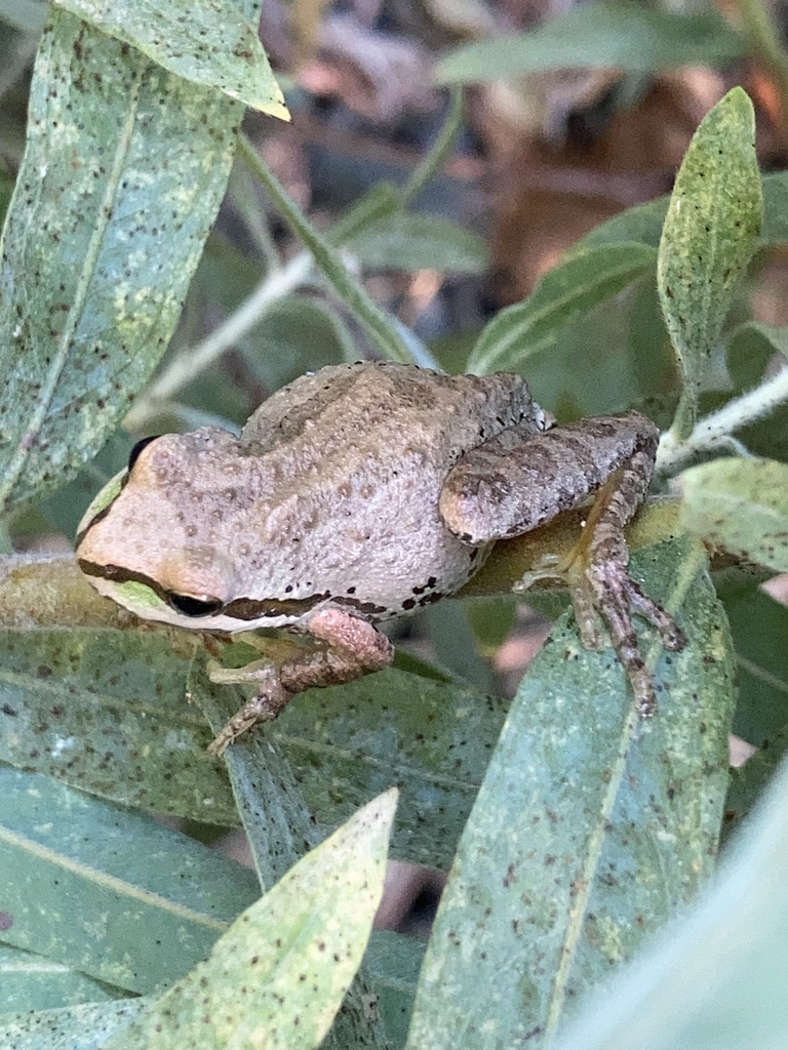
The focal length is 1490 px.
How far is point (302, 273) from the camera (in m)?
0.151
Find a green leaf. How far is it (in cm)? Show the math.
Location: (707, 238)
Edges: (675, 434), (736, 87)
Size in pixels = sqrt((736 - 675)**2 + (434 - 87)**2) = 352 px
True size ~ 2.3 cm
Distance = focal length * true size / size in pixels = 1490 * 2.3 / 352 = 9.7 cm
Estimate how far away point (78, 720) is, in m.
0.106
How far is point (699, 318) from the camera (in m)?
0.100
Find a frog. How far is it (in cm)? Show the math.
Location: (369, 521)
Edges: (80, 551), (647, 487)
Size in pixels = sqrt((647 - 80)**2 + (551 - 487)**2) = 571 px
True size ~ 4.4 cm
Distance = focal length * true size / size in pixels = 1490 * 4.4 / 571 = 11.5 cm
